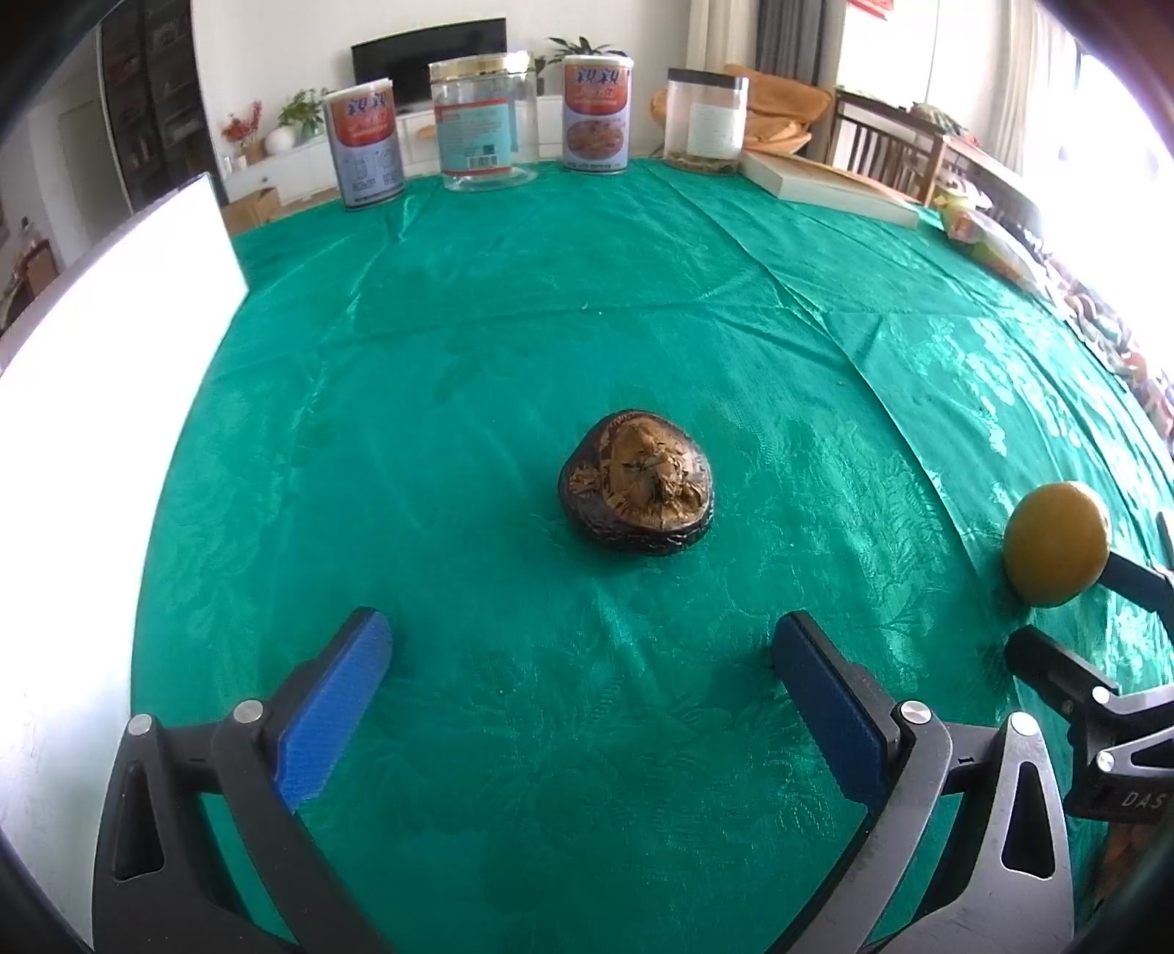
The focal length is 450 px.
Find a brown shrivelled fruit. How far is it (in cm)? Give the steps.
Location: (636, 492)
Edge pixels: (581, 441), (701, 535)
Apparent size = √((701 − 581)² + (535 − 441)²) = 152 px
Real size ≈ 4.1 cm
Distance from the camera = focal length × real size ÷ apparent size = 450 × 4.1 ÷ 152 = 12.1 cm
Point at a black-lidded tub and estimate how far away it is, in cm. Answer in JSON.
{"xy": [706, 109], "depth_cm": 31.4}
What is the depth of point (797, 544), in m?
0.127
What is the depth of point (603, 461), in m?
0.117
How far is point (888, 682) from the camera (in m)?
0.099
